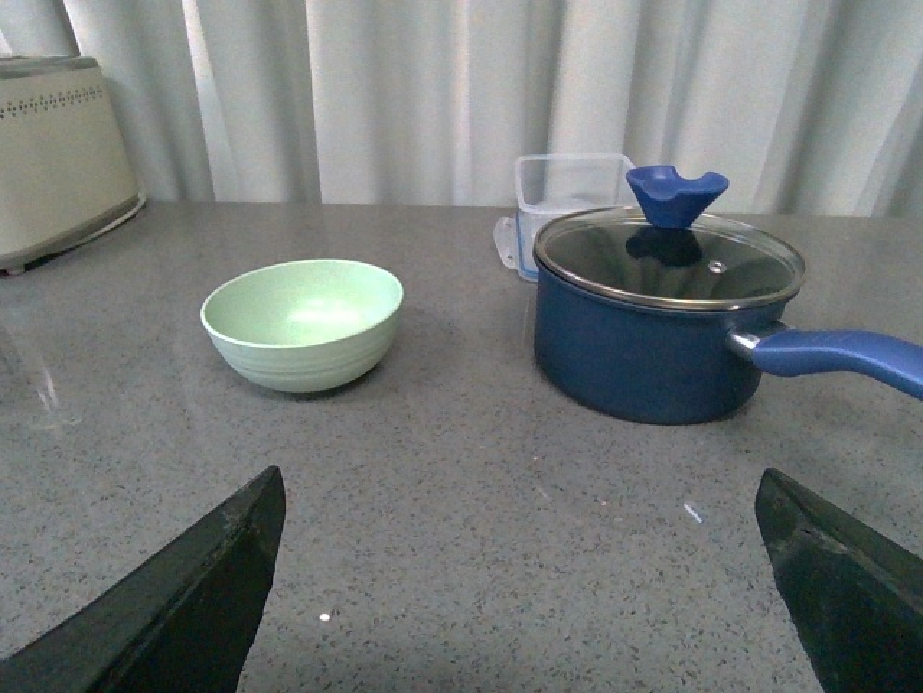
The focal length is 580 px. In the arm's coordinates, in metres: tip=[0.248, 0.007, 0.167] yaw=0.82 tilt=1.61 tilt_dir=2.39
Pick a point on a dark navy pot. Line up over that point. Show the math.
Dark navy pot: pixel (667, 319)
Spot straight below the gripper: below the picture
Gap right in the picture ≈ 0.103 m
Gap up in the picture ≈ 0.214 m
Picture right, in the arm's axes = (cos(yaw), sin(yaw)) = (cos(0.82), sin(0.82)) = (0.682, 0.731)
Picture up, in the arm's axes = (-sin(yaw), cos(yaw)) = (-0.731, 0.682)
Move = gap right · picture right + gap up · picture up = 0.103 · (0.682, 0.731) + 0.214 · (-0.731, 0.682) = (-0.086, 0.221) m
Target = tip + move = (0.248, 0.007) + (-0.086, 0.221) = (0.162, 0.228) m
Length of the move = √((-0.086)² + 0.221²) = 0.237 m
Lined up before the move (within 0.02 m)? 0.237 ≥ 0.02, so no
